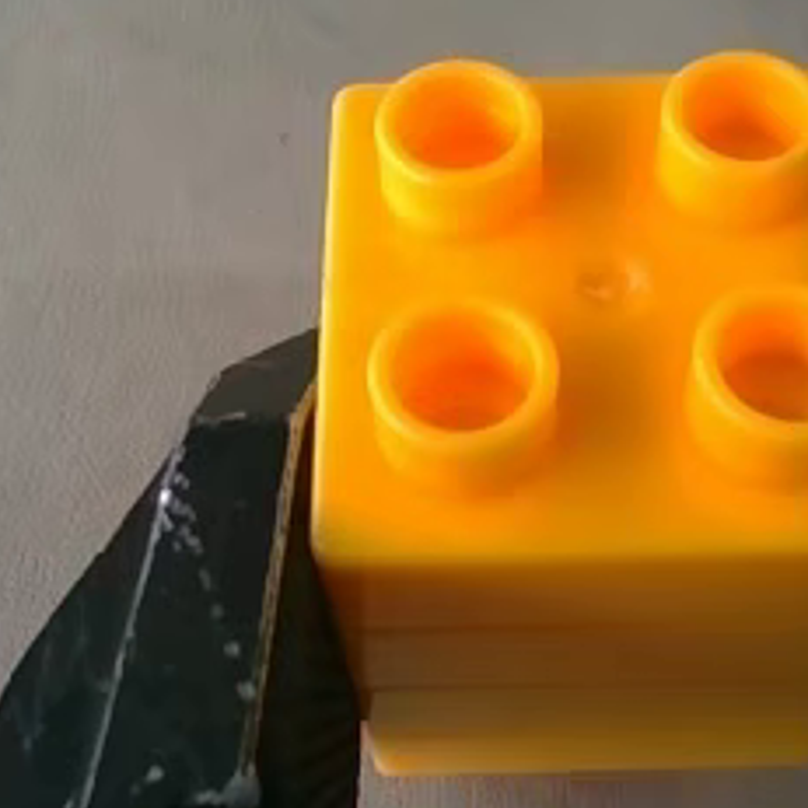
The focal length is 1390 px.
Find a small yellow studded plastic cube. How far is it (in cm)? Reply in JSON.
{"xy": [624, 491], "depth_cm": 7.1}
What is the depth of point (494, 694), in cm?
8.7
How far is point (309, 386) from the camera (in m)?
0.09
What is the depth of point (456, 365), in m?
0.07
